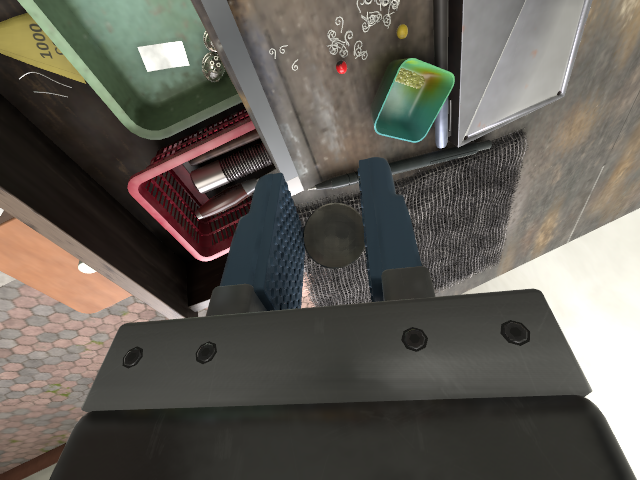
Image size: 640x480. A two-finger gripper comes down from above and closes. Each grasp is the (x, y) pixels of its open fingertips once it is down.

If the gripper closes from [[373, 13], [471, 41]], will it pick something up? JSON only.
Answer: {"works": false, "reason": "slips"}

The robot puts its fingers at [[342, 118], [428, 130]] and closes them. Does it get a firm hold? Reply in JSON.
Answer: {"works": true}

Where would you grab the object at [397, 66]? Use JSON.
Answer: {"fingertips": [[348, 140], [455, 34]]}

